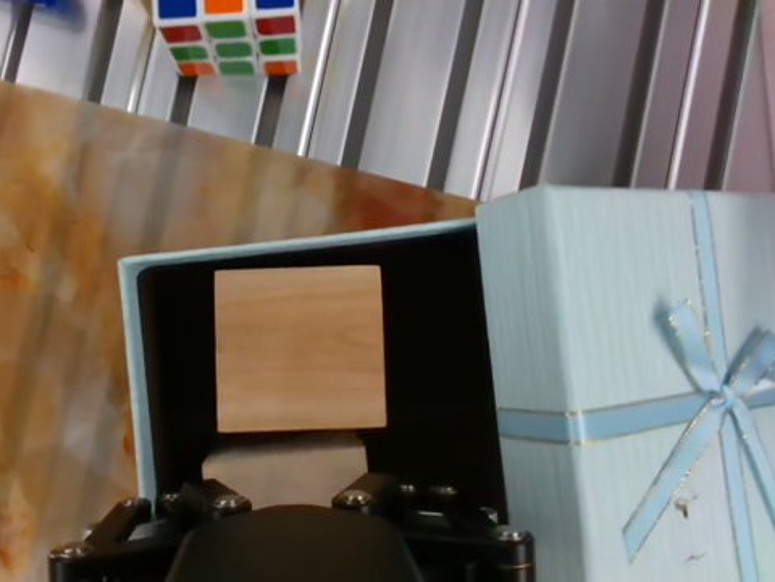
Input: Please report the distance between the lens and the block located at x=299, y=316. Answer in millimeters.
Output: It's roughly 260 millimeters from the lens.
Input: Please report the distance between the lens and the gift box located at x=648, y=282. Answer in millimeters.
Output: It's roughly 240 millimeters from the lens.
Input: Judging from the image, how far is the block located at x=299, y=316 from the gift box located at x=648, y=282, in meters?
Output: Estimated: 0.117 meters.
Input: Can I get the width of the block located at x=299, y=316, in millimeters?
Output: I'd say 59 millimeters.
